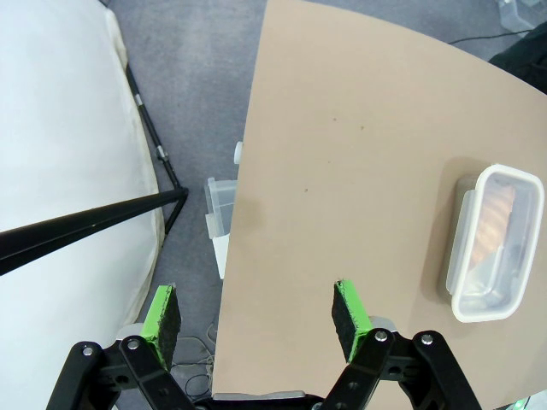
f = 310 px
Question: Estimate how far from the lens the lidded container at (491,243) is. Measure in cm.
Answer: Close to 36.1 cm.

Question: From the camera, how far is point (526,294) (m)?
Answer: It's 0.379 m away.

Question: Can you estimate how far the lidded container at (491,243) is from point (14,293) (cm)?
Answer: Close to 79.6 cm.

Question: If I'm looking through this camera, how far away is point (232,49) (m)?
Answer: 1.153 m.

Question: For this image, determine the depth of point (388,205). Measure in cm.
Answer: Approximately 34.6 cm.

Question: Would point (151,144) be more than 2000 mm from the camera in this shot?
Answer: No

